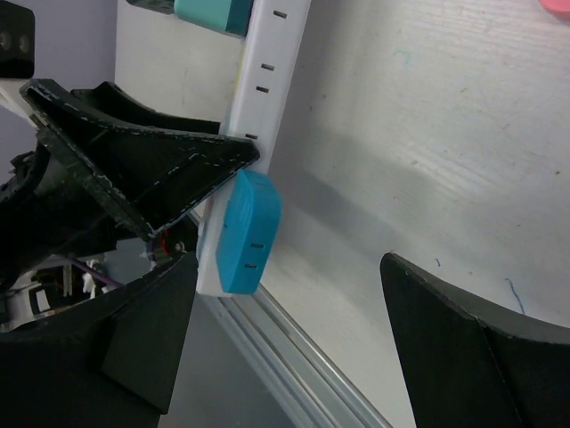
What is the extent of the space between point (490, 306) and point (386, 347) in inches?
6.70

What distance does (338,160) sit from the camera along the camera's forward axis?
255mm

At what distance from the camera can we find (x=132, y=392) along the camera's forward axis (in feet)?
0.292

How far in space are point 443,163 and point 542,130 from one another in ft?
0.160

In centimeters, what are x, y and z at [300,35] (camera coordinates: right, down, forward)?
(0.5, -10.7, 20.3)

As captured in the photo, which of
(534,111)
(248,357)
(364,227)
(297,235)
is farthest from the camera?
(248,357)

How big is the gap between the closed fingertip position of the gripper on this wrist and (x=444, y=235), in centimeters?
10.6

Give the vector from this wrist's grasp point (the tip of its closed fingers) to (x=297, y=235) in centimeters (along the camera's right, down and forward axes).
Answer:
(0.6, -0.4, 14.9)

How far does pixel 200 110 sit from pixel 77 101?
0.214 meters

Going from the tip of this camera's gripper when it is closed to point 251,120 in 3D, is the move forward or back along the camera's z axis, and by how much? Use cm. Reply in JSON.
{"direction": "forward", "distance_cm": 6.3}

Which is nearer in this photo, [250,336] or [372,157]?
[372,157]

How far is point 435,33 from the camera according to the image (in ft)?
0.632

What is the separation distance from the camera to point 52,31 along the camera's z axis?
0.544m

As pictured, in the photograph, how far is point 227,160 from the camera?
0.211 m

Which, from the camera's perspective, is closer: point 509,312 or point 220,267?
point 509,312

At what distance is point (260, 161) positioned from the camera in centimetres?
22.1

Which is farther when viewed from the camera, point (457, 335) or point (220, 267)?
point (220, 267)

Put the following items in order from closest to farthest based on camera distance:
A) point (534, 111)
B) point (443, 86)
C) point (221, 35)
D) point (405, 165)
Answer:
point (534, 111) < point (443, 86) < point (405, 165) < point (221, 35)

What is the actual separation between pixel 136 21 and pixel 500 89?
1.693ft

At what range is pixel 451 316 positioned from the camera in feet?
0.276

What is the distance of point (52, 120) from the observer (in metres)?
0.176

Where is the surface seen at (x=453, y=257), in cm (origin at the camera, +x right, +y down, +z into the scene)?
(9.3, 2.2, 20.1)

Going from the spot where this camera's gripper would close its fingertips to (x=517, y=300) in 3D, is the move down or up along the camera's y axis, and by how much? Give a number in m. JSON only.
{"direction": "down", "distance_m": 0.024}

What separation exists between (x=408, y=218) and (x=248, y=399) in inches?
11.59

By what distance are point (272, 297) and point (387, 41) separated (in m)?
0.237

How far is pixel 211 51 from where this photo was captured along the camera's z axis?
36.2cm

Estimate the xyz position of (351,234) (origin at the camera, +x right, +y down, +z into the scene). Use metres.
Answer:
(0.043, 0.010, 0.256)
